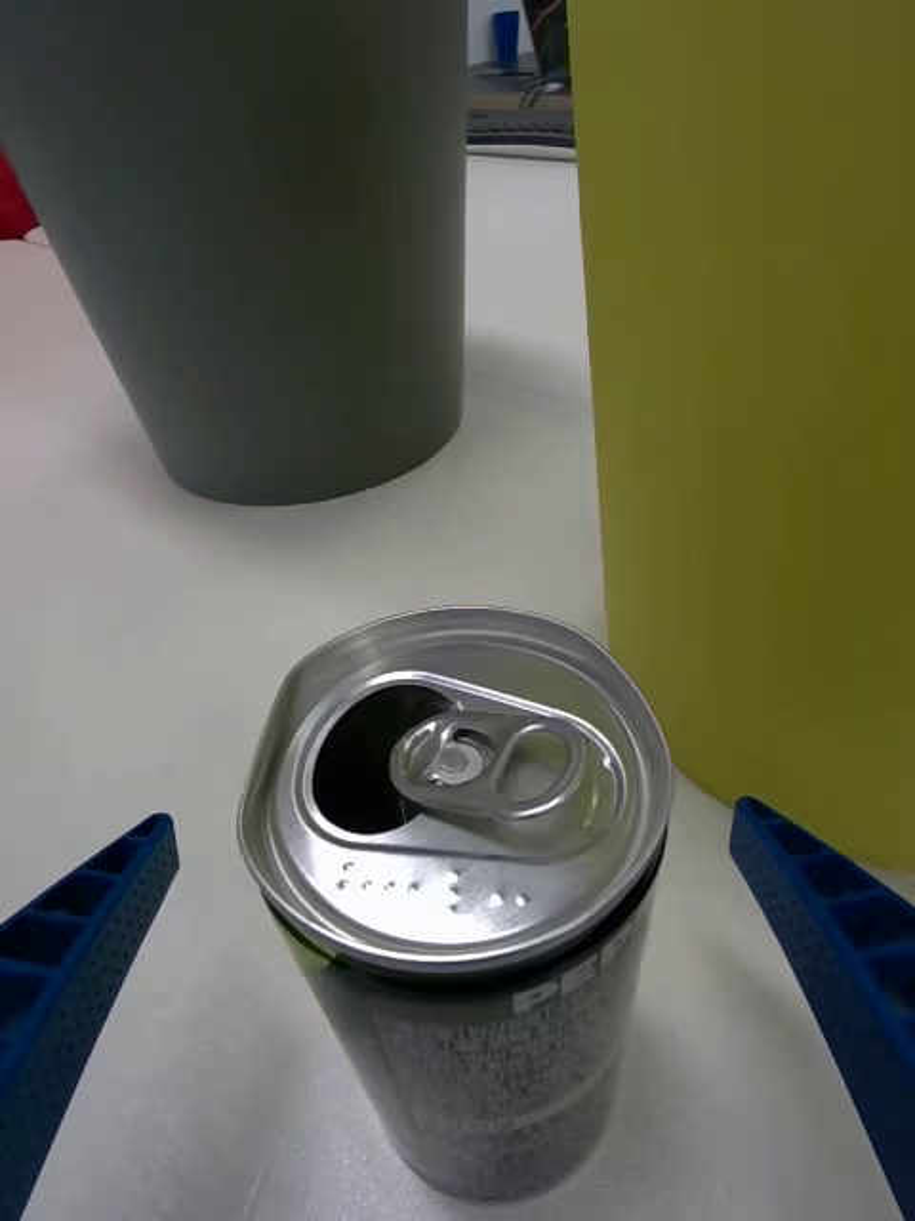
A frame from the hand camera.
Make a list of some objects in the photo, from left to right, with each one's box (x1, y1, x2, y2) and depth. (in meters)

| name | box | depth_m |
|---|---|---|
| gray bucket | [0, 0, 465, 504] | 0.249 |
| silver soda can | [238, 607, 673, 1200] | 0.086 |
| blue cup | [492, 10, 520, 69] | 2.072 |
| yellow container | [570, 0, 915, 868] | 0.105 |

